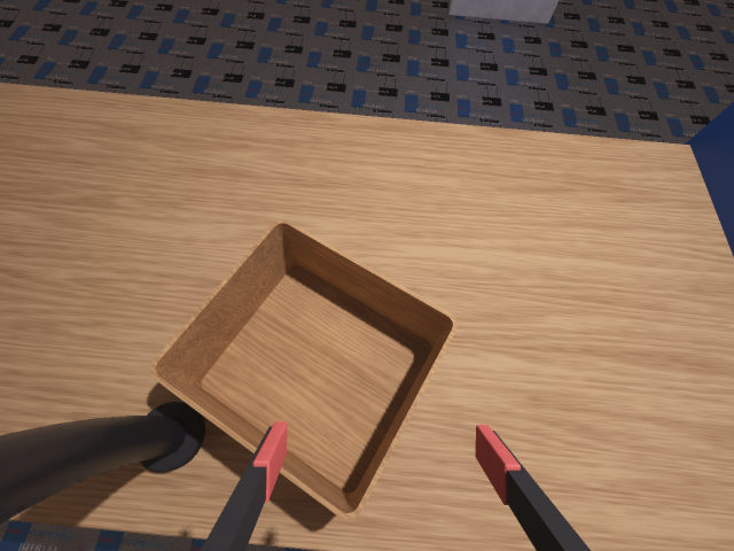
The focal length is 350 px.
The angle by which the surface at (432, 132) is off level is 0 degrees.
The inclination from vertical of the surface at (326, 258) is 0 degrees.
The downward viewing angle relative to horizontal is 66 degrees.
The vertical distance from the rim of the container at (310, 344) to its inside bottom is 135 mm.
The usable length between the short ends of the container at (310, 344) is 279 mm.
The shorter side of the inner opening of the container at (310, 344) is 246 mm.
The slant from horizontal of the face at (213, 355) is 89 degrees.
